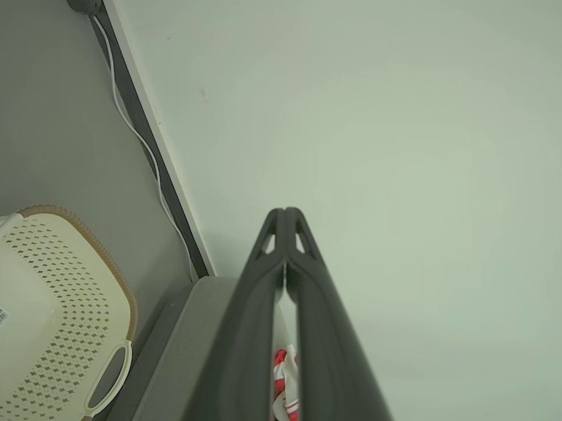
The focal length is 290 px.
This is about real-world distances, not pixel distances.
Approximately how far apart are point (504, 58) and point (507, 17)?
0.06 m

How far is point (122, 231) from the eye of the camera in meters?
0.59

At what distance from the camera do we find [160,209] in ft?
2.37

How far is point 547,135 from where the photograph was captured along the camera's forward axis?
0.53m

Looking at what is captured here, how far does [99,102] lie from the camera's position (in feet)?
1.75

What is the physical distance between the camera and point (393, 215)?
2.316 feet

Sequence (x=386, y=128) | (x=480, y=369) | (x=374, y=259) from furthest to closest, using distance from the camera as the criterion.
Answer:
(x=480, y=369) > (x=374, y=259) > (x=386, y=128)

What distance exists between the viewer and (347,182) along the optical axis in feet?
2.19

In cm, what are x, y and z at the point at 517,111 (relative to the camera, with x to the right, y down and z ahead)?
(43.5, -18.2, 51.6)

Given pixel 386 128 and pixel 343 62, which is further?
pixel 386 128

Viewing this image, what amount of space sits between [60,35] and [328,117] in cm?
49.9

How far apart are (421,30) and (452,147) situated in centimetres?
23.7

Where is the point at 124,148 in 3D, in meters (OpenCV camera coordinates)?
(-0.337, -0.135, 0.599)

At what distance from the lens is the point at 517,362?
1.01 meters

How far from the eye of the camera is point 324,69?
520 millimetres

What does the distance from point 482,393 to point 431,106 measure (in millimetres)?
1246

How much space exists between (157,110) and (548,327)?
1274 millimetres

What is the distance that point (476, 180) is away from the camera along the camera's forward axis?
24.21 inches

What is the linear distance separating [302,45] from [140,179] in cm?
45.3

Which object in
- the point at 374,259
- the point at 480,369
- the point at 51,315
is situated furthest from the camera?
the point at 480,369

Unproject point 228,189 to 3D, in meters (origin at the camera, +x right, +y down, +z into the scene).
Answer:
(-0.136, -0.054, 0.725)

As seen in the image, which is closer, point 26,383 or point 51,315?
point 26,383

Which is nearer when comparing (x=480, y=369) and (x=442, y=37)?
(x=442, y=37)
